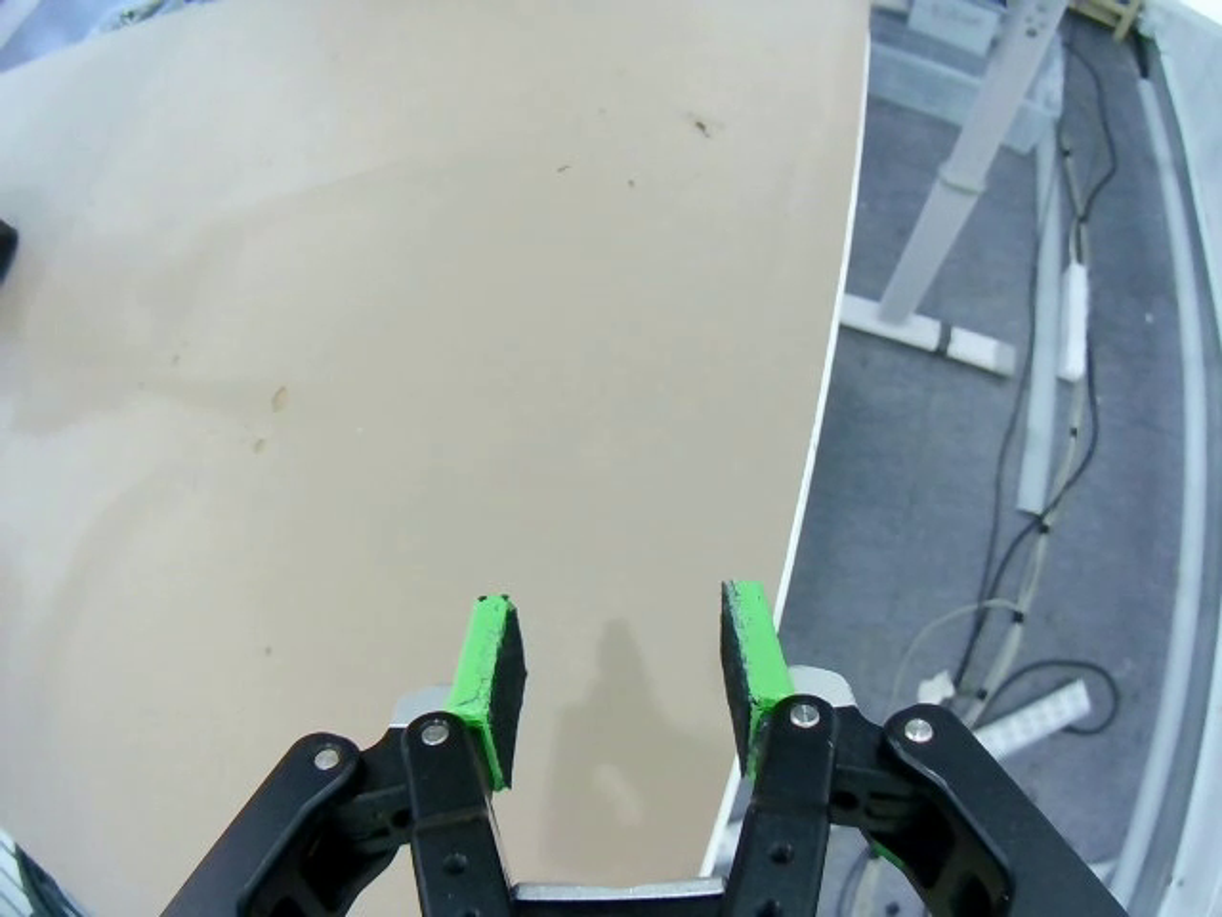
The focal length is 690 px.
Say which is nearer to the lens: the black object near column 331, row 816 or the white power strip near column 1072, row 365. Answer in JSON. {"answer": "black object"}
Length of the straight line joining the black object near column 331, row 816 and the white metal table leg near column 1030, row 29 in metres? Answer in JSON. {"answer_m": 0.776}
